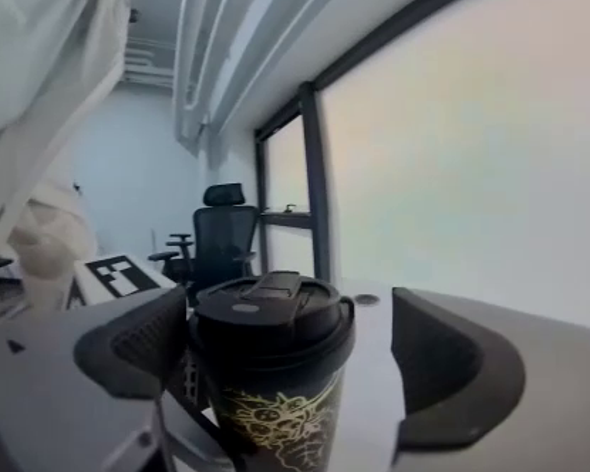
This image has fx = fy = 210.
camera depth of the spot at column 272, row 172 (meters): 1.91
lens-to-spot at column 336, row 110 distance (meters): 1.07
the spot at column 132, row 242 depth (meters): 2.23
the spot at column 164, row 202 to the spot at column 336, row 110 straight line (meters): 2.25
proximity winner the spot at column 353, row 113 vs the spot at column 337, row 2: spot at column 337, row 2
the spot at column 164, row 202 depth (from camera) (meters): 2.32
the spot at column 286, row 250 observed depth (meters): 1.87
